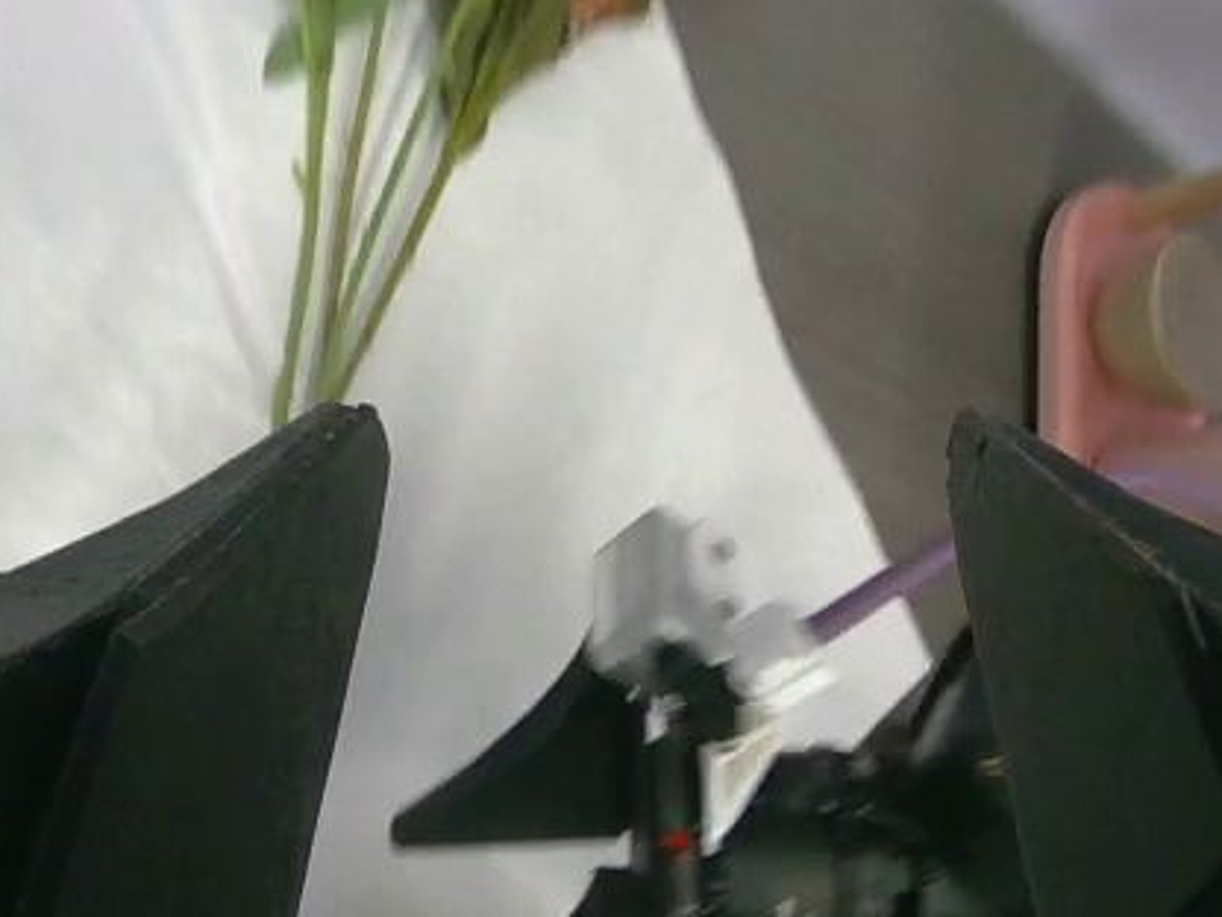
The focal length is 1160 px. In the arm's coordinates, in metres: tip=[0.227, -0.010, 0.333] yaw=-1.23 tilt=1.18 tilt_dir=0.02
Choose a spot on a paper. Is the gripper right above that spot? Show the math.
Paper: pixel (24, 195)
Going straight down, the gripper lands at: (93, 484)
Error right in the image ≈ -0.031 m
Error up in the image ≈ 0.101 m
Image right, in the arm's axes = (cos(yaw), sin(yaw)) = (cos(-1.23), sin(-1.23)) = (0.334, -0.942)
Image up, in the arm's axes = (-sin(yaw), cos(yaw)) = (0.942, 0.334)
Move = error right × image right + error up × image up = -0.031 × (0.334, -0.942) + 0.101 × (0.942, 0.334) = (0.085, 0.063) m
New position = tip + move = (0.227, -0.010) + (0.085, 0.063) = (0.312, 0.053) m
Length of the move = √(0.085² + 0.063²) = 0.106 m
Lined up (within 0.02 m)? 0.106 ≥ 0.02, so no
